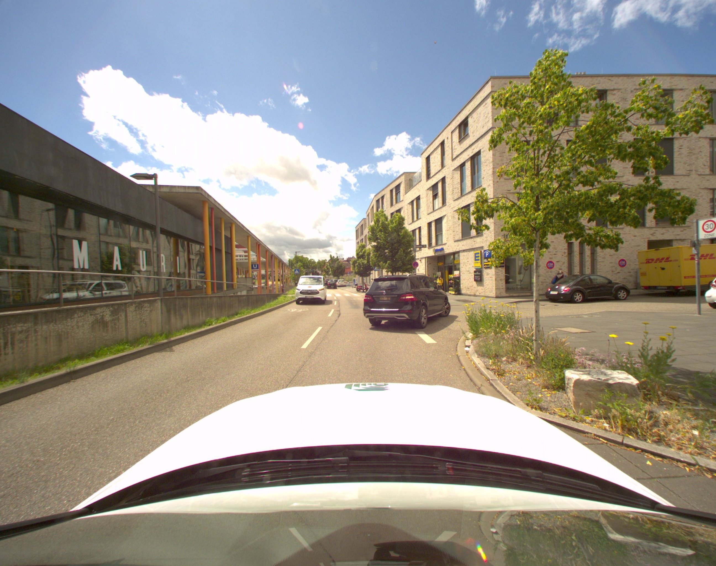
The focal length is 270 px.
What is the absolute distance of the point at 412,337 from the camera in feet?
23.5

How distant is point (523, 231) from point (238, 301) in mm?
11192

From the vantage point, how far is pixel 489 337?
18.2ft

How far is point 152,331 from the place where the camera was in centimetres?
684

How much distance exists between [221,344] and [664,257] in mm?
21890

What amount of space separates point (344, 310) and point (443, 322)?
6.19 metres

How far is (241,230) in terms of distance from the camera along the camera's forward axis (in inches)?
966

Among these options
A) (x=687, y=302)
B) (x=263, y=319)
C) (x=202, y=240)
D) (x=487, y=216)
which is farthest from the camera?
(x=202, y=240)

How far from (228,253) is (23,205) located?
53.3 ft

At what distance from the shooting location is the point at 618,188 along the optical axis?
11.7 feet

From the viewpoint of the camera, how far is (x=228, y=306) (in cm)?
1091

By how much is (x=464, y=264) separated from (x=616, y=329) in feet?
48.9

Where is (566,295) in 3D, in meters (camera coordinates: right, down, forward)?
(10.69, 0.73, 14.07)

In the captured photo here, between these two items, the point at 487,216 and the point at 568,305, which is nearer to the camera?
the point at 487,216

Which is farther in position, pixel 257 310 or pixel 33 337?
pixel 257 310

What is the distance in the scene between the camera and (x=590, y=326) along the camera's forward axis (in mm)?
7300

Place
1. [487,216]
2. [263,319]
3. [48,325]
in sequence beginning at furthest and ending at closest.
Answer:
[263,319]
[48,325]
[487,216]

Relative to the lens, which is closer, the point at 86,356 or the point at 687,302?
the point at 86,356

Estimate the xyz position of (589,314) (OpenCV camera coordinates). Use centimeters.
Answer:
(833, 121, 984)

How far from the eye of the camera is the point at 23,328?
438 centimetres

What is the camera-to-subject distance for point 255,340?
22.8 ft

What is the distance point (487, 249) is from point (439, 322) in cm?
444

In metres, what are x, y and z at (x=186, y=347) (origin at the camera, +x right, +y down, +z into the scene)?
(-4.06, 1.50, 6.15)
